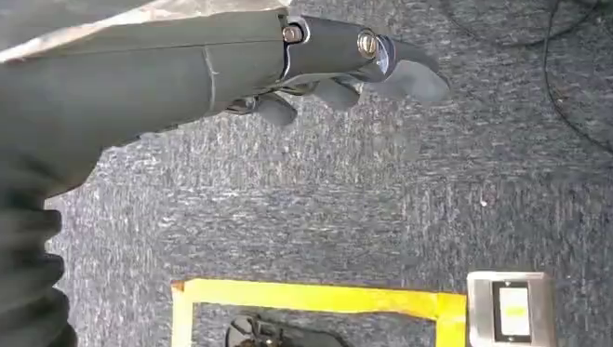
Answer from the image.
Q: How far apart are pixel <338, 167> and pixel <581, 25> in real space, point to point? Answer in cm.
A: Around 43 centimeters.
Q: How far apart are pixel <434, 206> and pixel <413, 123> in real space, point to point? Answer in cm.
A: Around 14 centimeters.
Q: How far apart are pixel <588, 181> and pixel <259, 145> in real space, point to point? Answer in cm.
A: Around 54 centimeters.
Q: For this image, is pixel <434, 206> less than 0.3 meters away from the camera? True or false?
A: False.
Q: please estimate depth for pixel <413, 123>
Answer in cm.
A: Around 67 centimeters.
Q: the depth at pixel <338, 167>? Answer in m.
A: Around 0.70 meters.
